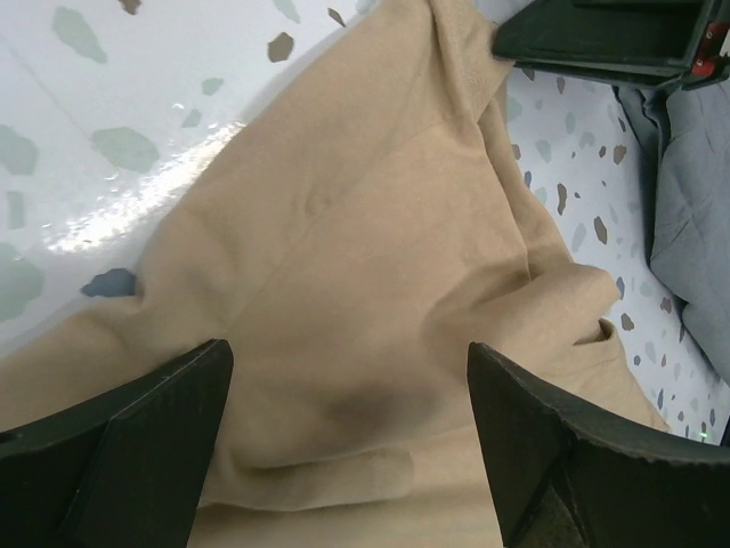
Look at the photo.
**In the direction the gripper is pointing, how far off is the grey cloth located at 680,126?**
Still 18.9 centimeters.

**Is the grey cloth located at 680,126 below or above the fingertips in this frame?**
The grey cloth located at 680,126 appears above the fingertips in the frame.

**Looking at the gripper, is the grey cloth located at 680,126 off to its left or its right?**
Right, judging by the image.

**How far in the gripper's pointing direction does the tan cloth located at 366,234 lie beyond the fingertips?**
5.0 centimeters or so.

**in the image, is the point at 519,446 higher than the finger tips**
No.

